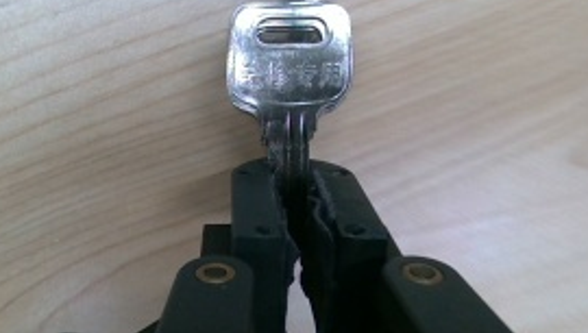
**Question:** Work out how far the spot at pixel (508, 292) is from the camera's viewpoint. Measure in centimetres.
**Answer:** The depth is 13.6 centimetres.

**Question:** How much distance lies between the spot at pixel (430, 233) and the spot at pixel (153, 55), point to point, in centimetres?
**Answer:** About 8.3 centimetres.

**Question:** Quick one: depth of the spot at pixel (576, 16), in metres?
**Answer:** I'd estimate 0.120 metres.

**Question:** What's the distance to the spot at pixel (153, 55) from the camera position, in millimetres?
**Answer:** It's 104 millimetres away.

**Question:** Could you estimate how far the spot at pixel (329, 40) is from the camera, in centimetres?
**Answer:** 8.9 centimetres from the camera.

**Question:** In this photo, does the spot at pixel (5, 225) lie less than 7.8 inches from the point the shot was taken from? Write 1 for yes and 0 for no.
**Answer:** 1

